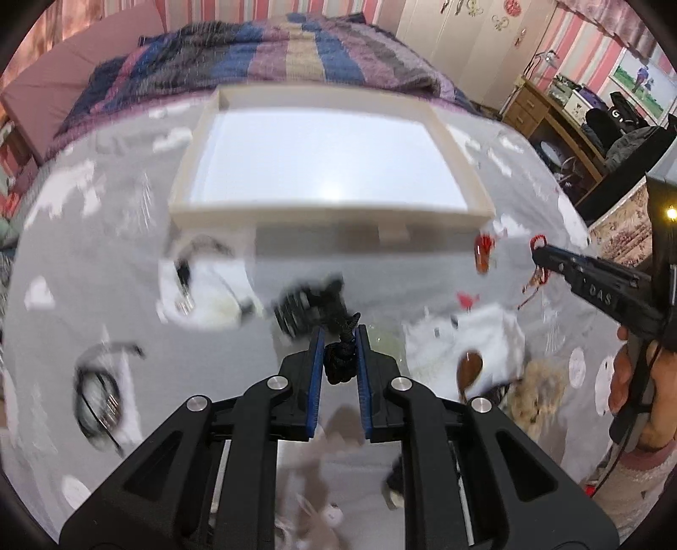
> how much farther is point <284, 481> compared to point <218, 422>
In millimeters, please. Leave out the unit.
78
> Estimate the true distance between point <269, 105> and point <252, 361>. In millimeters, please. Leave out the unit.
335
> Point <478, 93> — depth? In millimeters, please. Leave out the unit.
2075
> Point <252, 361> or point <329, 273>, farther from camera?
point <329, 273>
